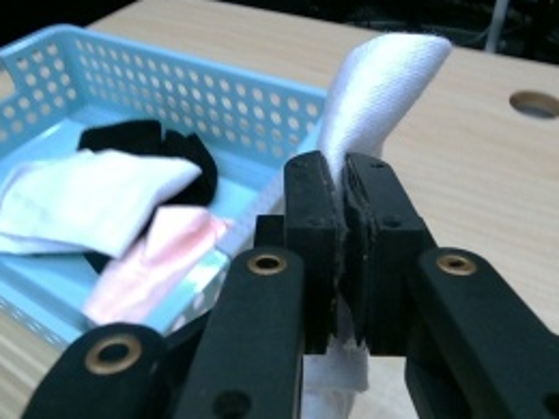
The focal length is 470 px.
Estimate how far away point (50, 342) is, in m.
0.271
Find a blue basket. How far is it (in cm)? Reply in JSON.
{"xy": [89, 80], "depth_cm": 44.0}
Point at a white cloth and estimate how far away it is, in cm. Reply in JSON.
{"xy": [76, 203], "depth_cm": 31.1}
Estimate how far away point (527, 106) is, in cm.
45.6
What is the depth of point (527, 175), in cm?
36.9
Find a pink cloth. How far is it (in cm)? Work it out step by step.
Pixel: (138, 278)
Edge pixels: (96, 322), (203, 208)
Apparent size = √((203 − 96)² + (322 − 208)²) = 156 px
Actual size ≈ 9.2 cm
Depth = focal length × actual size ÷ apparent size = 470 × 9.2 ÷ 156 = 27.7 cm
